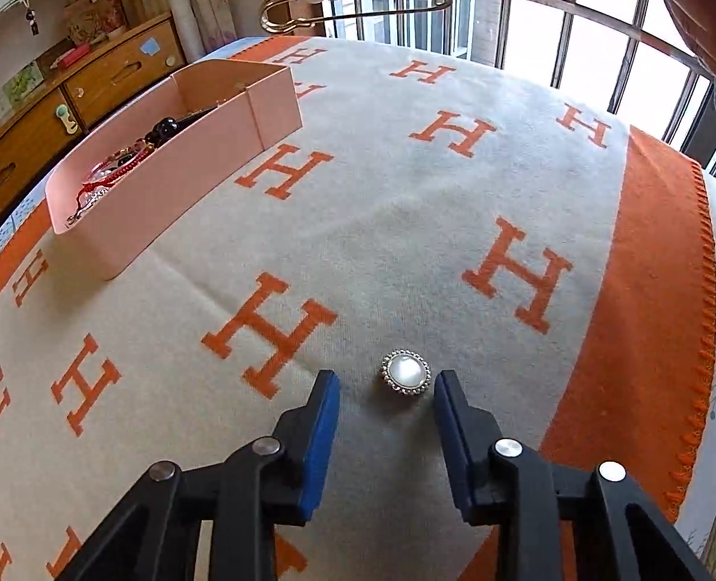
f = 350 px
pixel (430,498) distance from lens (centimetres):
10.5
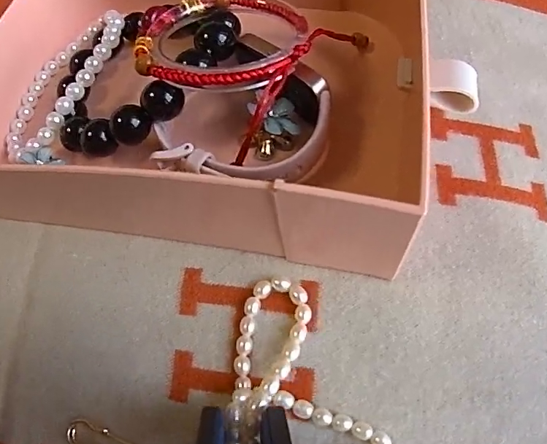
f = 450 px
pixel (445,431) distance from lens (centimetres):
11.8
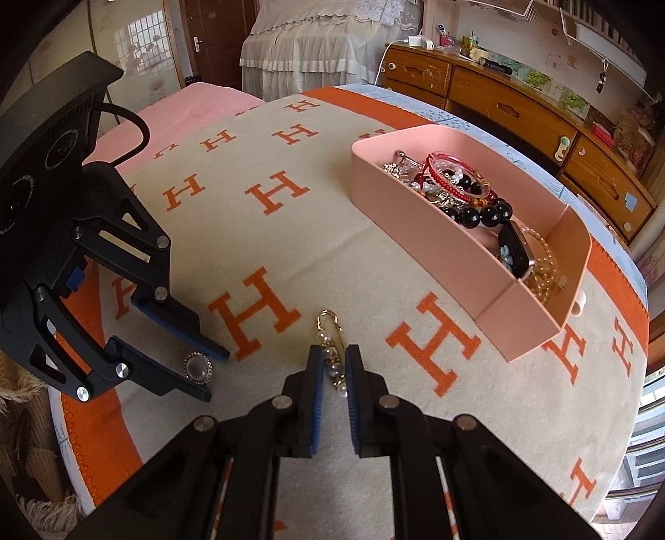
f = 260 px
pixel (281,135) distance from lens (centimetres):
26.9
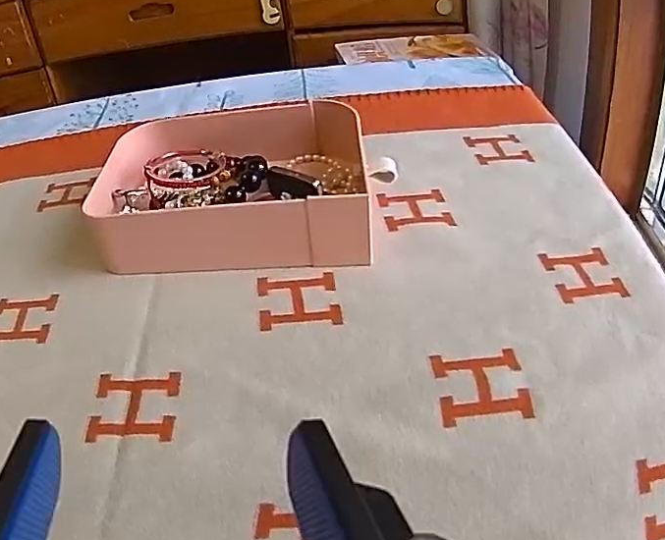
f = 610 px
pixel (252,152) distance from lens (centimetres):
45.2
